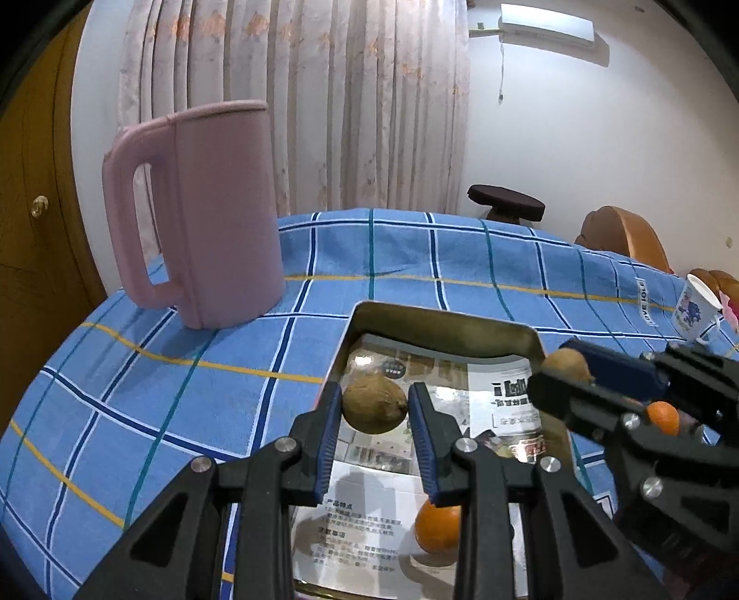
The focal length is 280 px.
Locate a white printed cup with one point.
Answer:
(698, 309)

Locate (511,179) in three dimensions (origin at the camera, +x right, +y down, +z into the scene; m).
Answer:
(1.251, -1.249, 2.105)

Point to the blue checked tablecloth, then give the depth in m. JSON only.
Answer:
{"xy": [416, 249], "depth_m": 0.351}

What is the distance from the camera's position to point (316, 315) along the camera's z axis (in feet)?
0.93

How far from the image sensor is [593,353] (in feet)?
0.33

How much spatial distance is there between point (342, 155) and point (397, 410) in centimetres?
129.9

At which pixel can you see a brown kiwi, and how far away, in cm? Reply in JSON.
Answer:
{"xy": [374, 403], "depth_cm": 11.2}

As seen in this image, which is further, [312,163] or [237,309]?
[312,163]

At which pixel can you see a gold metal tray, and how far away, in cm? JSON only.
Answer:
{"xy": [444, 326], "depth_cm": 22.3}

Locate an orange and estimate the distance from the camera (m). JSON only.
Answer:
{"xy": [437, 529], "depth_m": 0.106}

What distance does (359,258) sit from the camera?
1.148 feet

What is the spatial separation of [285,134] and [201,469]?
1.12 metres

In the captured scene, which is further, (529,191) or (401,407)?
(529,191)

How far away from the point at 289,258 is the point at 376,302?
19.1 centimetres

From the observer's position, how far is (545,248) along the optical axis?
0.34 meters

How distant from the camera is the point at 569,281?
336 mm

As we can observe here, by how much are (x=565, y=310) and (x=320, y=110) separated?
1116 mm

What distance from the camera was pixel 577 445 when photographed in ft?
0.53

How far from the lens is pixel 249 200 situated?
0.22m

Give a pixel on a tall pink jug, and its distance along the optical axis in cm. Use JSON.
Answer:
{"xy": [199, 213], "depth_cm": 19.7}

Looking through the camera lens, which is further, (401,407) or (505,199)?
(505,199)

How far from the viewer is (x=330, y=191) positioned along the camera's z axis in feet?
3.89

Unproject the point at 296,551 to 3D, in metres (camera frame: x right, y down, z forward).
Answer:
(-0.041, 0.126, 0.111)
